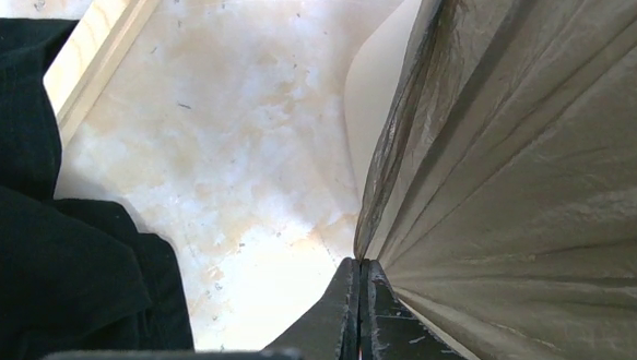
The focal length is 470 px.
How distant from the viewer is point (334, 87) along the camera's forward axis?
0.288 m

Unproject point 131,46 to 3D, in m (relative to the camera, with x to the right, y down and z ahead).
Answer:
(-0.099, -0.071, 0.267)

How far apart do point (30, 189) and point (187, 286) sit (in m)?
0.094

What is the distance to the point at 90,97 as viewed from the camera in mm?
252

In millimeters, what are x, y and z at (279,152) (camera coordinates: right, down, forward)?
(-22, -16, 284)

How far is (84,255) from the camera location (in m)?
0.223

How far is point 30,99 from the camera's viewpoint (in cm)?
21.9

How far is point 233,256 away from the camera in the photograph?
0.282 meters

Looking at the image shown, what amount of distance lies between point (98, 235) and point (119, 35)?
0.097 metres

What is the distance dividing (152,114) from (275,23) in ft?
0.282

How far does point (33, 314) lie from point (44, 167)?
0.066 m

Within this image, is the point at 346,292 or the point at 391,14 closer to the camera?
the point at 346,292

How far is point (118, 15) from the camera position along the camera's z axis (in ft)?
0.734

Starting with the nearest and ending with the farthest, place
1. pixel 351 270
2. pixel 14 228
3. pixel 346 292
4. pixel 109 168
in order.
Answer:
pixel 346 292 → pixel 351 270 → pixel 14 228 → pixel 109 168

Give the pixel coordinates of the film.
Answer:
[602, 166]

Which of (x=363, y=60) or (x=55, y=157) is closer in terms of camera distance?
(x=55, y=157)

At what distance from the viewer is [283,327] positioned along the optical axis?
29.0 centimetres

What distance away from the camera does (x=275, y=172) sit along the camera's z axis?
0.933 feet
